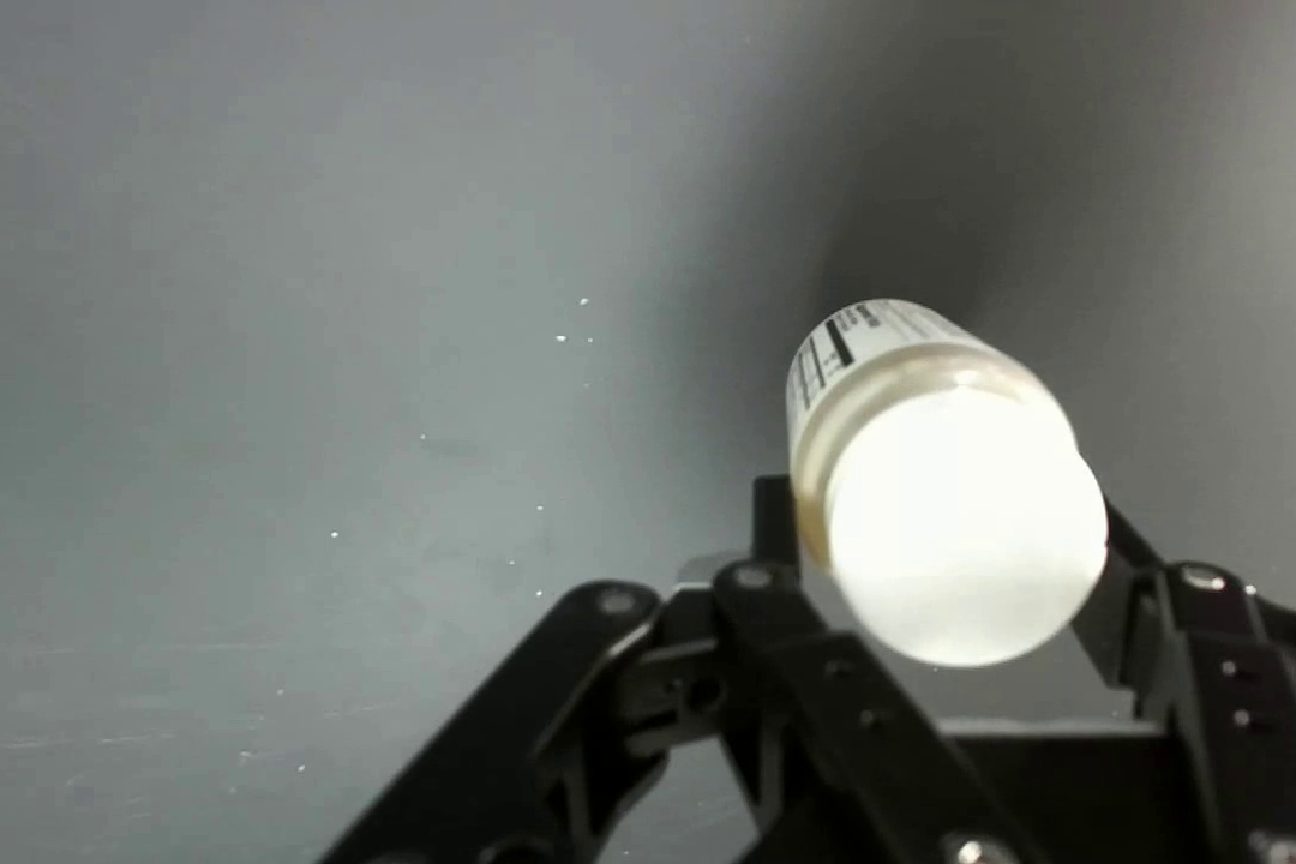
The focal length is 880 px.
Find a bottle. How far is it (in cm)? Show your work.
Pixel: (943, 481)
Opposite edges: (823, 567), (1049, 392)
Size in pixels = √((1049 − 823)² + (567 − 392)²) = 286 px
Actual size ≈ 4.7 cm
Distance = focal length × actual size ÷ size in pixels = 880 × 4.7 ÷ 286 = 14.5 cm
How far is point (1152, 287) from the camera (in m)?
0.273
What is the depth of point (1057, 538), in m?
0.135
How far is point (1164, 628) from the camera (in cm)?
11.7
